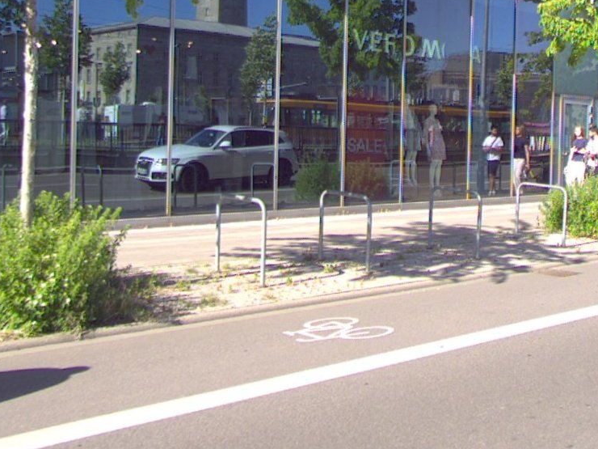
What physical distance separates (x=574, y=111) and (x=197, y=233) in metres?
11.1

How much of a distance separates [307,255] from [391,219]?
383cm

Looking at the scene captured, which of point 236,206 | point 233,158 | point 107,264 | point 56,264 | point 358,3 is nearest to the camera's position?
point 56,264

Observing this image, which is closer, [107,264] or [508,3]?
[107,264]

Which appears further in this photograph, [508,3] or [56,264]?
[508,3]

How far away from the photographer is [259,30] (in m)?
37.4

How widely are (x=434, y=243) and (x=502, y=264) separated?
1.38 m

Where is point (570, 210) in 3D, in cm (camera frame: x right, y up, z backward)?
(458, 23, -1345)

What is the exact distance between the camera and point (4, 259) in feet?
21.1

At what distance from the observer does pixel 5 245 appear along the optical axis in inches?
250

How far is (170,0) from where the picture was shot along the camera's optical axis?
11.7m

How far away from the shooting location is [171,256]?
9.55 meters

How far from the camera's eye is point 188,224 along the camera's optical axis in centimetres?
1200

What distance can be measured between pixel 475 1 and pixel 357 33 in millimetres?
2701

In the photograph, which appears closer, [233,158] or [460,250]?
[460,250]

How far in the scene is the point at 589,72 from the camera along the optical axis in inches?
743

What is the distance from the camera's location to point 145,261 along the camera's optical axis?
924 cm

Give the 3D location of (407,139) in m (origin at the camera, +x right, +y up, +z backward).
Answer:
(2.18, 1.63, -15.91)

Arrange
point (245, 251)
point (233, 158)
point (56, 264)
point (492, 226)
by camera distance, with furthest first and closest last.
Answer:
point (233, 158) > point (492, 226) > point (245, 251) > point (56, 264)

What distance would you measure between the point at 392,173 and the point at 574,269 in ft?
29.6

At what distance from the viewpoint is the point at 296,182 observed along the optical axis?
1902 cm

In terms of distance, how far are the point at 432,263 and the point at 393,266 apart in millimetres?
576

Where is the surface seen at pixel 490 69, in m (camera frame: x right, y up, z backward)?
(5.32, 4.13, -21.85)
